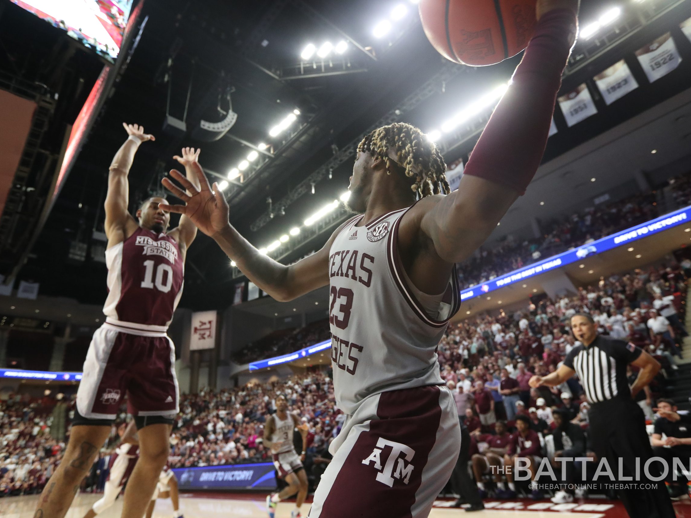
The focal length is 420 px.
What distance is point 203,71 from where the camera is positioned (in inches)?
389

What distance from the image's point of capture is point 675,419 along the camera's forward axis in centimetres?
456

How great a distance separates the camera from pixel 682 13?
29.5ft

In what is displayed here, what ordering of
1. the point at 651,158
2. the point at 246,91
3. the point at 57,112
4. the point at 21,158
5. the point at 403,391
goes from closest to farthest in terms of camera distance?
the point at 403,391
the point at 21,158
the point at 57,112
the point at 246,91
the point at 651,158

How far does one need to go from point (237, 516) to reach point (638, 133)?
15.2 metres

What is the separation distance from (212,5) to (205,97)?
1.83 meters

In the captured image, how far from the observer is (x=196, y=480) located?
1164 cm

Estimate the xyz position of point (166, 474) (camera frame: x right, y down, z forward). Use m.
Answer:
(-2.40, 2.88, 5.61)

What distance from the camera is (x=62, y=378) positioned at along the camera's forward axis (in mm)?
20772

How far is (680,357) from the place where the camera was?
27.8 ft

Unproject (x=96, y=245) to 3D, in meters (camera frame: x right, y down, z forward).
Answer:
(-9.41, -0.49, 15.73)

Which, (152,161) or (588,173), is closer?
(152,161)

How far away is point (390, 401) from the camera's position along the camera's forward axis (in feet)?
3.41

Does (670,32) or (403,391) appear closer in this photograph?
(403,391)

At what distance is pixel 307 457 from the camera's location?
28.1 ft

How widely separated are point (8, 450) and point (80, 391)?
1783cm

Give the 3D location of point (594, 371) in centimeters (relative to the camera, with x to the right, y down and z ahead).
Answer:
(196, 89, 340)

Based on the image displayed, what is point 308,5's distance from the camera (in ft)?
26.5

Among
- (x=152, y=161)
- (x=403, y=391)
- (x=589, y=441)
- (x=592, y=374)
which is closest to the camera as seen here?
(x=403, y=391)

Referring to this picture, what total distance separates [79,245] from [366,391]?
55.4 feet

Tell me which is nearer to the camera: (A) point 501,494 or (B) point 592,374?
(B) point 592,374

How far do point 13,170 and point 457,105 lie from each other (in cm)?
914

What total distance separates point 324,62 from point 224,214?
8948mm
